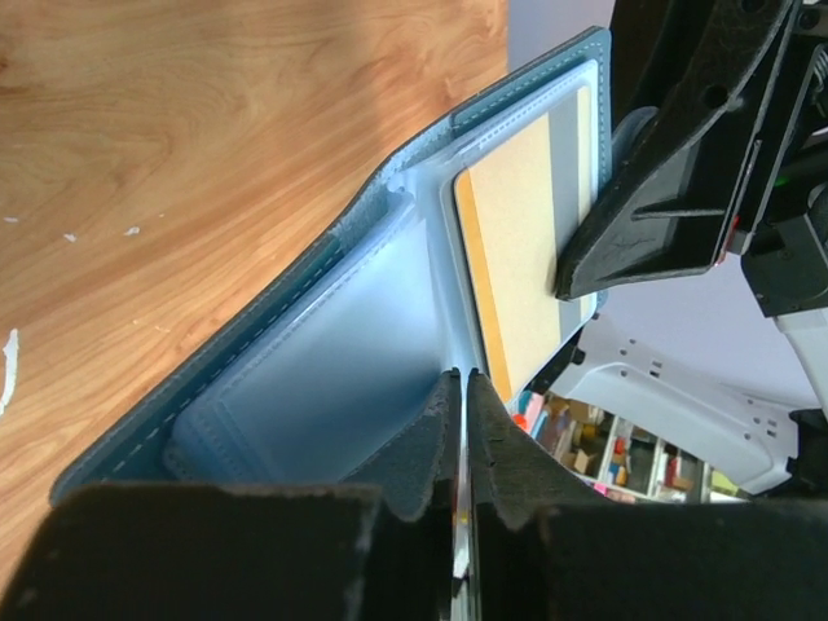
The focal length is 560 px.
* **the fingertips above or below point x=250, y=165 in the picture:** below
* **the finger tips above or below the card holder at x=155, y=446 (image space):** above
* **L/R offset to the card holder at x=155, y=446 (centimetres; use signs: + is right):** -4.5
